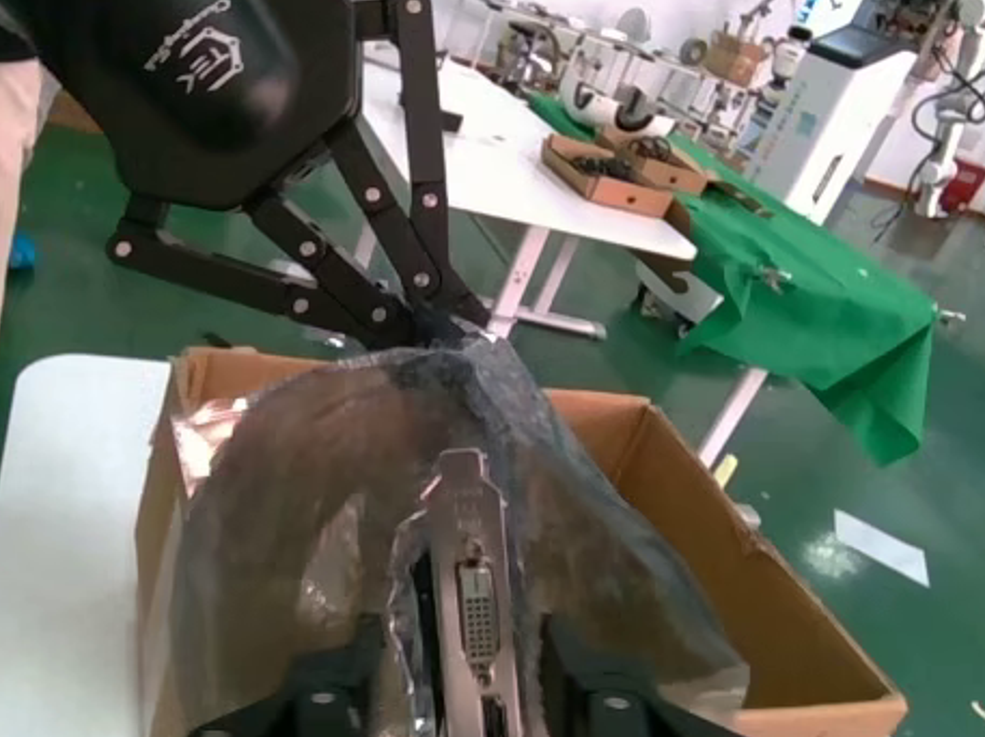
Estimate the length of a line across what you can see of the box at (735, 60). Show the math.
True size ≈ 34.8 cm
Edge pixels: (707, 50), (757, 68)
Apparent size = √((757 − 707)² + (68 − 50)²) = 53 px
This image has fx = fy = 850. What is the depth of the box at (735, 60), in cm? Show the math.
Distance from the camera = focal length × true size / apparent size = 850 × 34.8 / 53 = 558.1 cm
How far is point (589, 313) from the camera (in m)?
3.158
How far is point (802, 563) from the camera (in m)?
2.079
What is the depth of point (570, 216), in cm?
150.8
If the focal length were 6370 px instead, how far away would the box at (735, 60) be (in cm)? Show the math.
Distance from the camera = focal length × true size / apparent size = 6370 × 34.8 / 53 = 4182.6 cm
